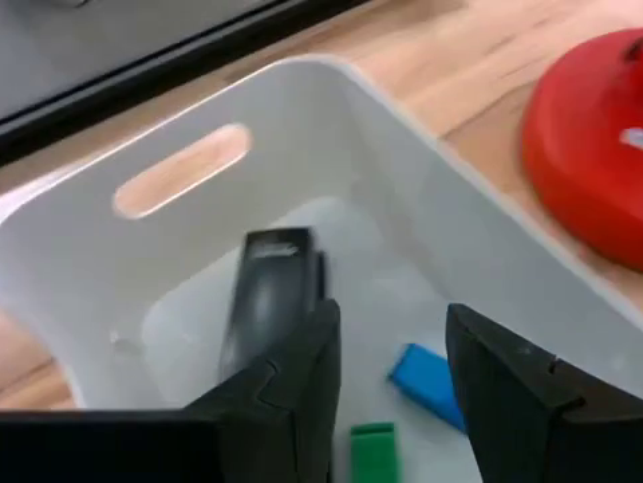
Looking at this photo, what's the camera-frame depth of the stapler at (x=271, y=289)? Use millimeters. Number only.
160

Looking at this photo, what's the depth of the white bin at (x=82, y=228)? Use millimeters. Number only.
156

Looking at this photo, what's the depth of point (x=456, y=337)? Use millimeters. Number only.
93

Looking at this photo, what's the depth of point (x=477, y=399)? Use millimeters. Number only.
82

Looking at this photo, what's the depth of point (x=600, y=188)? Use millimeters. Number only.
180

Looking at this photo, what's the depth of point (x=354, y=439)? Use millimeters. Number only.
156

